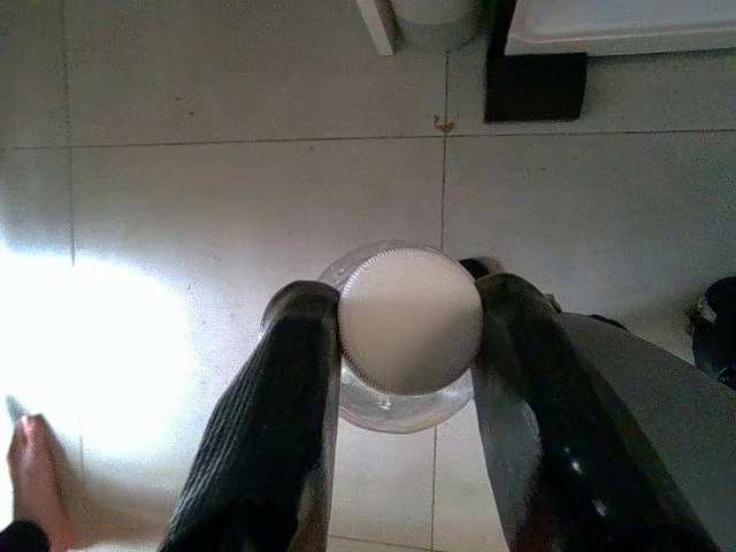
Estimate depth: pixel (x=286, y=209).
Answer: Pixel (x=286, y=209) sits about 65.9 centimetres away.
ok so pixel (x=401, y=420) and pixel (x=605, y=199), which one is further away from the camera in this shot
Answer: The farther one is pixel (x=605, y=199).
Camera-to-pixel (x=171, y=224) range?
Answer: Roughly 70.2 centimetres from the viewpoint.
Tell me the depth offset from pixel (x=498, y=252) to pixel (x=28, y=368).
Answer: It's 18.1 centimetres deeper.
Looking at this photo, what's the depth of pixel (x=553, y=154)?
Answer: Somewhere near 58.5 centimetres.
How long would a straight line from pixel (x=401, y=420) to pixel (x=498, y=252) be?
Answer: I'd say 52.5 centimetres.
